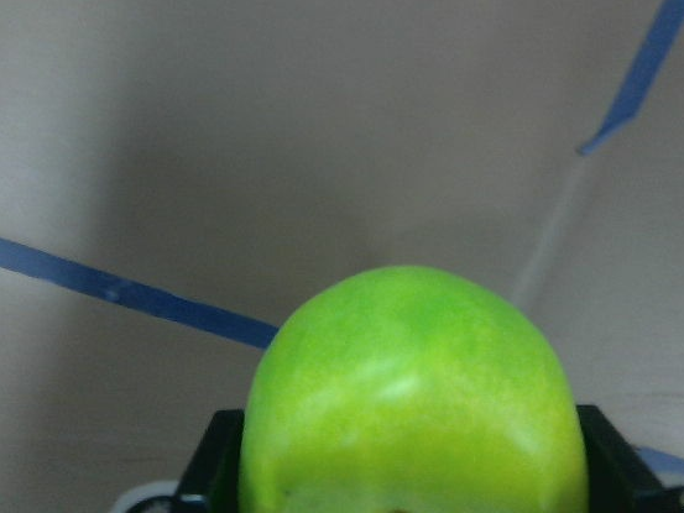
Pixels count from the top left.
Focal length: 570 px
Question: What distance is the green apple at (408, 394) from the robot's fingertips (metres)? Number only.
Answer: 0.034

